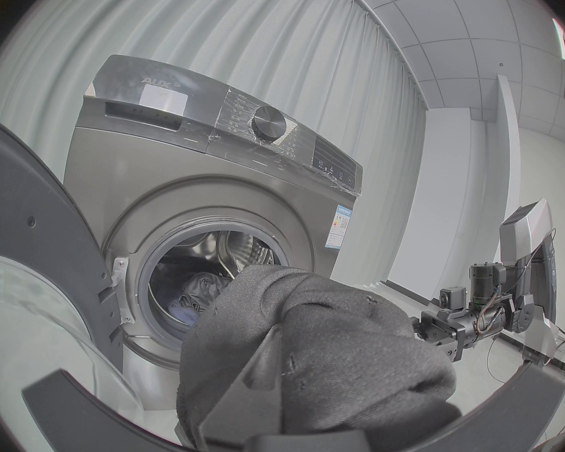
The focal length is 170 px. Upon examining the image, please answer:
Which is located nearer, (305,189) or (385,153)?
(305,189)

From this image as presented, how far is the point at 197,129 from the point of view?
217 mm

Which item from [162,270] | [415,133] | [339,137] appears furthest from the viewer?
[415,133]

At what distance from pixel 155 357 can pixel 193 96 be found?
501 millimetres

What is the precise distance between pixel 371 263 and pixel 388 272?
713 mm

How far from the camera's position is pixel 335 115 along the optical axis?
982 mm

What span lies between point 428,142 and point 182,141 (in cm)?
315.7

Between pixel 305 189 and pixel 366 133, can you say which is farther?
pixel 366 133

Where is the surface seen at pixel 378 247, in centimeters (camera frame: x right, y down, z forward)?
(106.3, 23.4, 171.6)

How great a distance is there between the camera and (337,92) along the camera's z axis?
3.106 feet

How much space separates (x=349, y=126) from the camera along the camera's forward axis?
106.1cm

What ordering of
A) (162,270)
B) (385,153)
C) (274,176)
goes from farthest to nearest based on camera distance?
(385,153), (162,270), (274,176)

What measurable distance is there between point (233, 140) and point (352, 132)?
3.794ft

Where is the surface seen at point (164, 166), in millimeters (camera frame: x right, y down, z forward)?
(-170, -87, 212)

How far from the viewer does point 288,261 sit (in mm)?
377

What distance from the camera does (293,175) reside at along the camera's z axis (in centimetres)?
31.9

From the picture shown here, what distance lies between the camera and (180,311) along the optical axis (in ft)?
1.208

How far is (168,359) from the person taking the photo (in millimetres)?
279

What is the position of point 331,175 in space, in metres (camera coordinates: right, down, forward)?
(0.108, -0.112, 0.360)

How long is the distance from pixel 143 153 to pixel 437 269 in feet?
9.052

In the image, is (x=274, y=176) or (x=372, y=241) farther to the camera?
(x=372, y=241)

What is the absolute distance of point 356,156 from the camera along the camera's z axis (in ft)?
3.814

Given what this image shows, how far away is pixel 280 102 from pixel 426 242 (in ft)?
7.837
